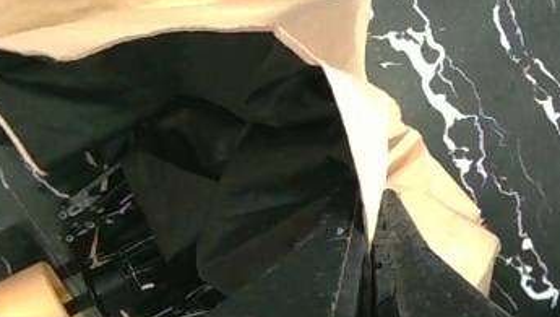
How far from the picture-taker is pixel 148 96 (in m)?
0.265

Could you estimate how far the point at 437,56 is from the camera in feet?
1.175

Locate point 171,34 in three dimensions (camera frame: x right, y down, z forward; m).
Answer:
(-0.036, -0.042, 0.244)

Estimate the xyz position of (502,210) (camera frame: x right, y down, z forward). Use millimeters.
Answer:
(127, 30, 391)

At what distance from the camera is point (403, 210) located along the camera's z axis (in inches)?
4.76

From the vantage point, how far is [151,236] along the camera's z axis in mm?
309

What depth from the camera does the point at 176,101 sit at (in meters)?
0.267

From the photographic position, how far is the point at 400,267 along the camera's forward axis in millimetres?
94

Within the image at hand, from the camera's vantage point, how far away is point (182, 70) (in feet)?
0.832

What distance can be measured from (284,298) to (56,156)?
21.0 centimetres

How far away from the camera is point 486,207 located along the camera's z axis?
15.23 inches

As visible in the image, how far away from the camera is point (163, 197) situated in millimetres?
276

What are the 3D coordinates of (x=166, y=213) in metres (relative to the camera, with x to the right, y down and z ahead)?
(-0.042, 0.020, 0.277)

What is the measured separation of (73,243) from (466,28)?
0.217 metres

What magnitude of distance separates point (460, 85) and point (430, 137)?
0.032 meters
